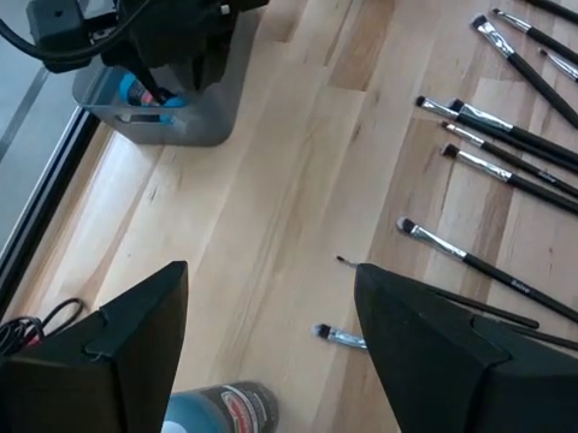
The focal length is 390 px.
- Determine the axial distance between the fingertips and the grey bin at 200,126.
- 26.5 centimetres.
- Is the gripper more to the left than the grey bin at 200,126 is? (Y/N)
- N.
